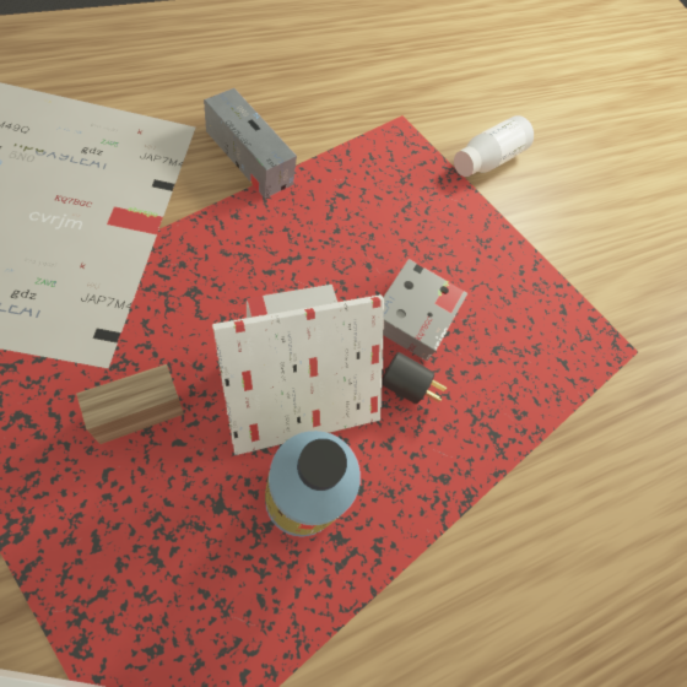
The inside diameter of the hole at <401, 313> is 1 centimetre.
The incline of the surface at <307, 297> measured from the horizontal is 0 degrees.
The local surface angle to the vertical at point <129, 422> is 0 degrees.
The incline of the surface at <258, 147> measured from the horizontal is 1 degree.
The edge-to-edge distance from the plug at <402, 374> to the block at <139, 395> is 17 centimetres.
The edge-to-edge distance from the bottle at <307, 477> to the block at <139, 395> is 9 centimetres.
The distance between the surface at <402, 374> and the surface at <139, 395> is 22 centimetres.
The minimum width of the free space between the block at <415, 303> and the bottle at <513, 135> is 15 centimetres.
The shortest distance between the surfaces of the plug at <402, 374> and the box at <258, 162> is 22 centimetres.
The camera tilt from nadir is 27 degrees.
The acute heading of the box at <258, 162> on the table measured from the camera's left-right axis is 51 degrees.
